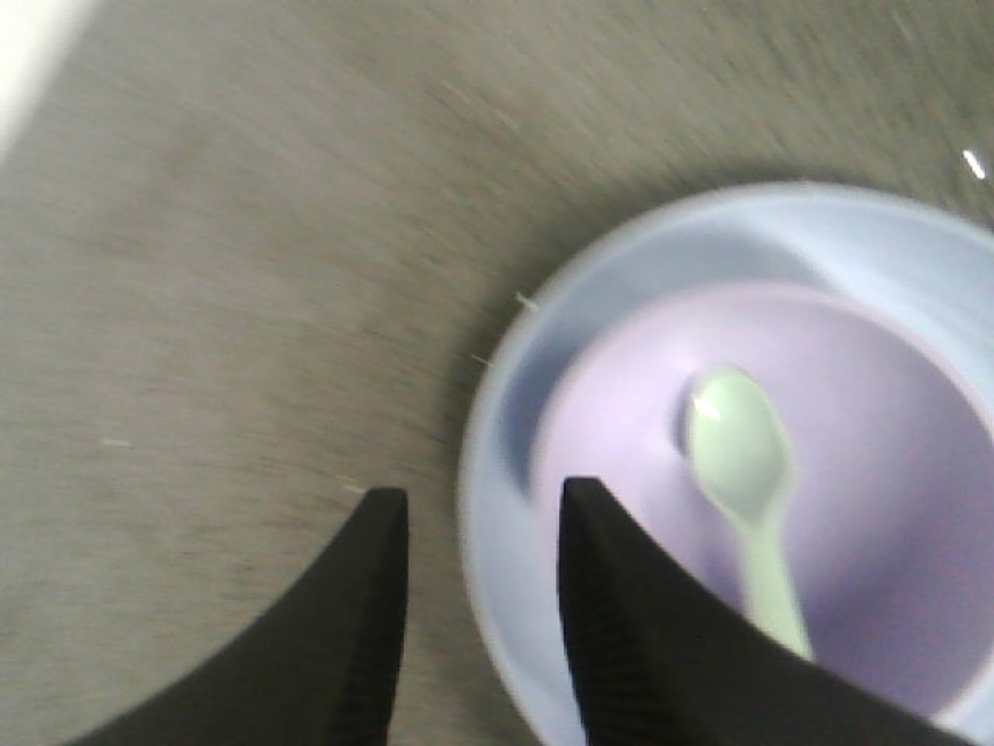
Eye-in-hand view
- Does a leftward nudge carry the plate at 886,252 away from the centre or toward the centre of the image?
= toward the centre
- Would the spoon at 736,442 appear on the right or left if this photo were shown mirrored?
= left
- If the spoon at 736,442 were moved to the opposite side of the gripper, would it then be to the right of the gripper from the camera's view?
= no
